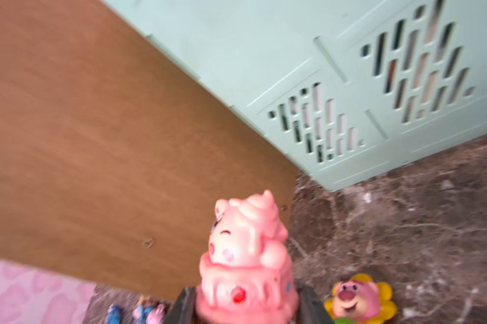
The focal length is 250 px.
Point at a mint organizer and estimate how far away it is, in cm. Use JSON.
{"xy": [374, 49], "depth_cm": 16.4}
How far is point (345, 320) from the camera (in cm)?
19.2
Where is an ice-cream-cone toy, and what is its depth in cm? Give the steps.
Pixel: (246, 293)
Edges: (200, 285), (293, 285)
Apparent size = 293 - 200 = 93 px
Real size ≈ 3.1 cm
Depth = focal length * real size / apparent size = 250 * 3.1 / 93 = 8.3 cm
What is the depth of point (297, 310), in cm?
8.5
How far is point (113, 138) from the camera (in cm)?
19.4
